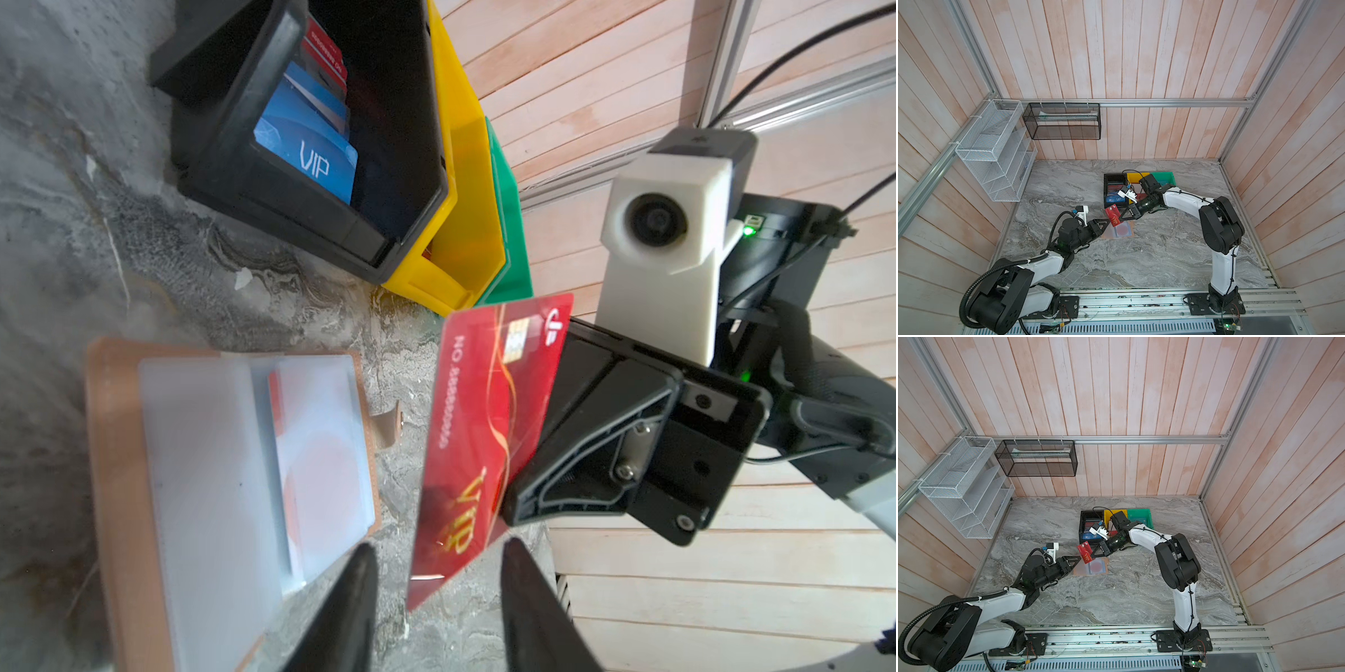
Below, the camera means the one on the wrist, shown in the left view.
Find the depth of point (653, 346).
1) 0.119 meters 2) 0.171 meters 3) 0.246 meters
2)
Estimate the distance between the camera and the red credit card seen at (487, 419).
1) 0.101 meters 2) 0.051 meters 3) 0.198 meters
1)
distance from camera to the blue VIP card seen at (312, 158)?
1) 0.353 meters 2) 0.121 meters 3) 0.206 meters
3)
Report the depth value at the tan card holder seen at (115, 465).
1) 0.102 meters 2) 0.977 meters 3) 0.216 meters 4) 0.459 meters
1)
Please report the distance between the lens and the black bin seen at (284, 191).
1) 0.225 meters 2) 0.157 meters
2)
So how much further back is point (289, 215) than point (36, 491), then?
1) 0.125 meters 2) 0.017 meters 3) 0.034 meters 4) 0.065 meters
4)
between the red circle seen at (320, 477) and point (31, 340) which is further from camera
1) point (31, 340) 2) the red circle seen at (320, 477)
2)
